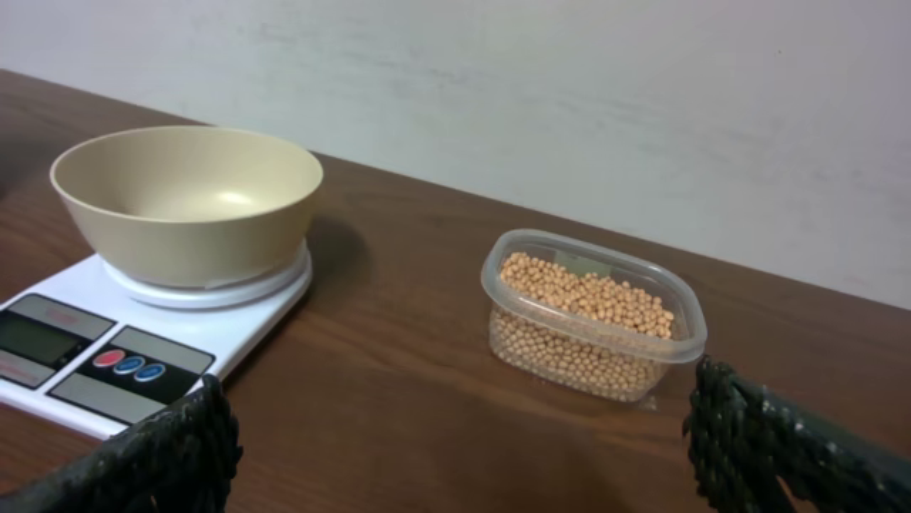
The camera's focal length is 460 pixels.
The bowl at (188, 197) lies ahead of the gripper tips, along the gripper axis, by 30.1 cm.
Relative to the end effector, the white scale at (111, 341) falls on the left.
For alignment with the bowl at (188, 197), the direction of travel is left.
Depth-wise, along the approach, the white scale lies in front of the fingers by 16.3 cm.
